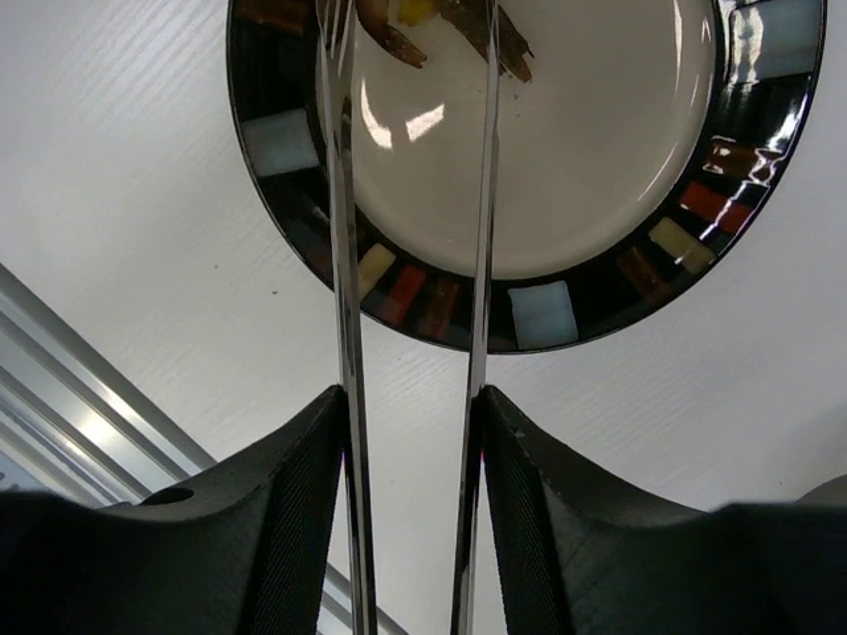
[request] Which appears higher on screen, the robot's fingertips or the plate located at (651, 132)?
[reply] The plate located at (651, 132)
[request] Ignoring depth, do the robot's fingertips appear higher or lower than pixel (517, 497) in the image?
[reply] Higher
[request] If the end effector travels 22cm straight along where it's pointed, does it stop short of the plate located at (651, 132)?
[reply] Nope
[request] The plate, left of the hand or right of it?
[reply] Right
